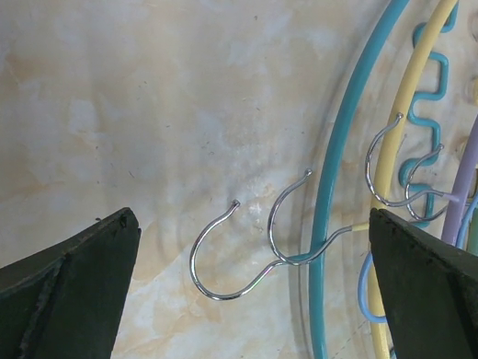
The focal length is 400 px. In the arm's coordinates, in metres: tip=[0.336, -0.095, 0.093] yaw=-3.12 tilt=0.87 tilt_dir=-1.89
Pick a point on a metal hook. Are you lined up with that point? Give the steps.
Metal hook: pixel (285, 260)
Going straight down, the gripper lands at: (199, 192)
Gap right in the picture ≈ 0.044 m
Gap up in the picture ≈ -0.037 m
Picture right, in the arm's axes = (cos(yaw), sin(yaw)) = (cos(-3.12), sin(-3.12)) = (-1.000, -0.022)
Picture up, in the arm's axes = (-sin(yaw), cos(yaw)) = (0.022, -1.000)
Move = gap right * picture right + gap up * picture up = 0.044 * (-1.000, -0.022) + (-0.037) * (0.022, -1.000) = (-0.045, 0.036) m
Target = tip + move = (0.336, -0.095) + (-0.045, 0.036) = (0.291, -0.059) m
Distance to move = sqrt((-0.045)^2 + 0.036^2) = 0.058 m
Lined up (within 0.02 m)? 0.058 >= 0.02, so no
